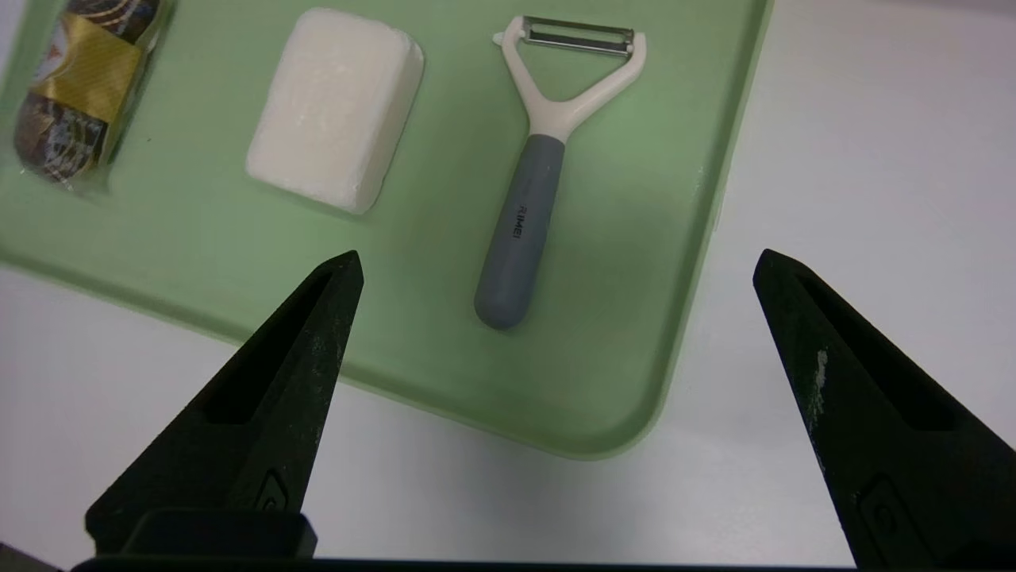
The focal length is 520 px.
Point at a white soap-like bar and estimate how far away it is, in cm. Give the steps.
Pixel: (351, 66)
Endpoints: (271, 83), (402, 130)
Size in pixels = sqrt((402 - 271)**2 + (130 - 83)**2) = 139 px
Actual size ~ 6.2 cm
Depth = focal length * actual size / size in pixels = 520 * 6.2 / 139 = 23.2 cm
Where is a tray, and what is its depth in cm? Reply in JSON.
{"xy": [195, 243], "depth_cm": 26.5}
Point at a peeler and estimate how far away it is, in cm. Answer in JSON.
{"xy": [502, 299], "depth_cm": 21.3}
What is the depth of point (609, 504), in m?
0.222
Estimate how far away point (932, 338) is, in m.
0.207
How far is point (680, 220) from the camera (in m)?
0.225
